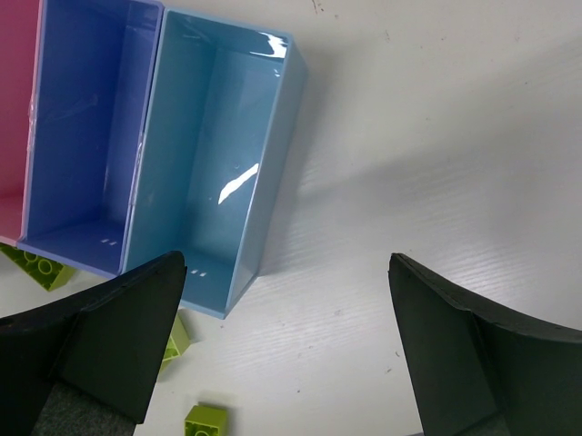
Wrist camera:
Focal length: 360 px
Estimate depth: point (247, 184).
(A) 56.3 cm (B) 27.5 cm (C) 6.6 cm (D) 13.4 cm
B

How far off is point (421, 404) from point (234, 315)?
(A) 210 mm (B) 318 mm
A

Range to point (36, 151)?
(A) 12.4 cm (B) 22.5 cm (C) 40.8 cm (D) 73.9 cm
B

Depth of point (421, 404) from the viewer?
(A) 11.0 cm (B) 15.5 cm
A

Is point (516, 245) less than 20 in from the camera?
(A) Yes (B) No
A

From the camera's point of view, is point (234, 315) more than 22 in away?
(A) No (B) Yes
A

